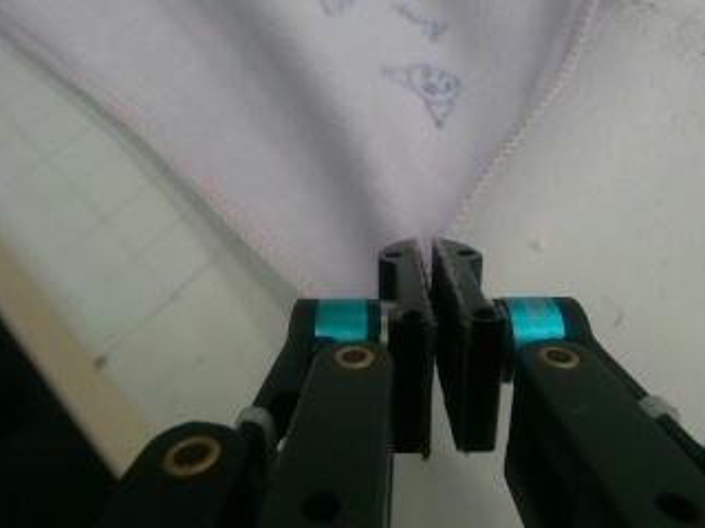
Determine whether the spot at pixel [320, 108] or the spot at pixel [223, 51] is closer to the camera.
The spot at pixel [320, 108]

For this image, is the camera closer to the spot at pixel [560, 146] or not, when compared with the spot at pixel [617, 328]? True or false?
False

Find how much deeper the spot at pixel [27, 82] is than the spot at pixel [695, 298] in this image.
73 mm

